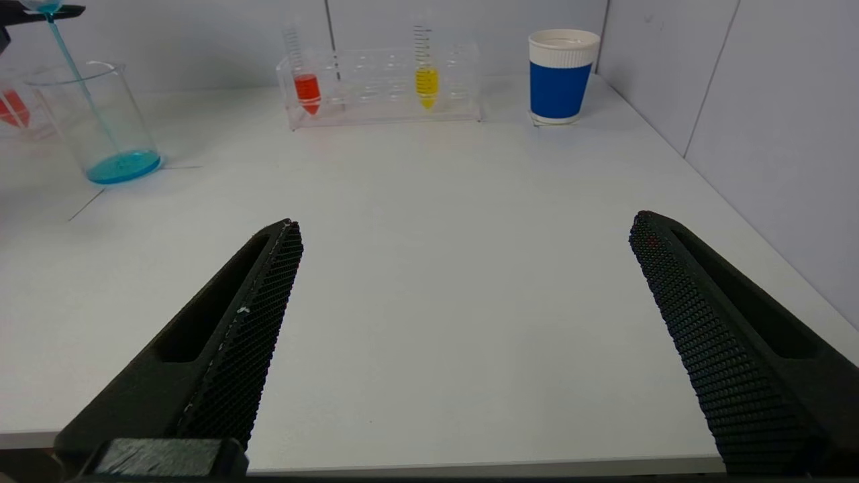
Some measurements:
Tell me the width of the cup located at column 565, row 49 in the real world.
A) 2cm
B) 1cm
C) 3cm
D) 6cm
D
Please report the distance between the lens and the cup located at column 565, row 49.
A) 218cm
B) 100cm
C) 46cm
C
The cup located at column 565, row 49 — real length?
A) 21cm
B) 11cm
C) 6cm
B
